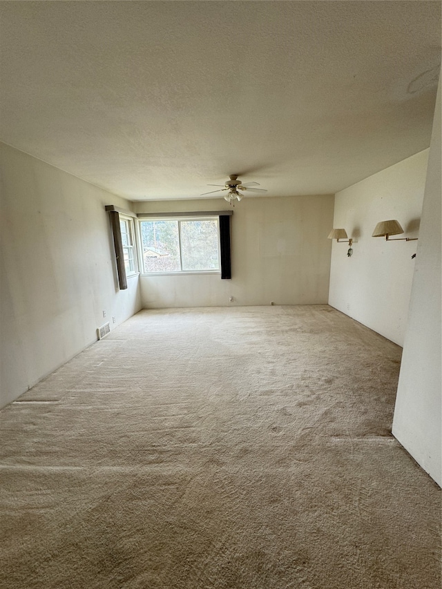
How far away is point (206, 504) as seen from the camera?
123 centimetres

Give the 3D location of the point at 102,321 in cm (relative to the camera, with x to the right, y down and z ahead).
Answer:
(-195, 44, 374)

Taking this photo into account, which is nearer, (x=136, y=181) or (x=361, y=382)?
(x=361, y=382)

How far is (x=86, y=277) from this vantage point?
3.33 metres

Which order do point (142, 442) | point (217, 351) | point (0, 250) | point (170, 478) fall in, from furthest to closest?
1. point (217, 351)
2. point (0, 250)
3. point (142, 442)
4. point (170, 478)

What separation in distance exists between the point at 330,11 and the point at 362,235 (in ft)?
11.1

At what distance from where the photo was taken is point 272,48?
1156mm

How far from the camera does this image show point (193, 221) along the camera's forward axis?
5.10 metres

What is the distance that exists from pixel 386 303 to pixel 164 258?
4309mm

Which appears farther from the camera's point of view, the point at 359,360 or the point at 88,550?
the point at 359,360

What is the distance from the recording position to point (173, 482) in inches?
53.1

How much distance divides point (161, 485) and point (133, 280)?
4.20 m

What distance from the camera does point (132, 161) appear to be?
265 centimetres

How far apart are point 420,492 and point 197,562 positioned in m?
1.23

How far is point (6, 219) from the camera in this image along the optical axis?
2094 millimetres

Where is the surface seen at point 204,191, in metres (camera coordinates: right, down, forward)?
(-0.32, -1.93, 4.26)

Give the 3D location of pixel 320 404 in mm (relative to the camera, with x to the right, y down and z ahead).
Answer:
(862, 949, 1966)

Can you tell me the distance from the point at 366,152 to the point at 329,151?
0.43 metres

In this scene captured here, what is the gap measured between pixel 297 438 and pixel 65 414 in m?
1.90

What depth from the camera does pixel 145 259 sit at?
5270mm

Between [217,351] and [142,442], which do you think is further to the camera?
[217,351]

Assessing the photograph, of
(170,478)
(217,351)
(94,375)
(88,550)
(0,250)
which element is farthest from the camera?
(217,351)

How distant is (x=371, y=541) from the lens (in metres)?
1.05
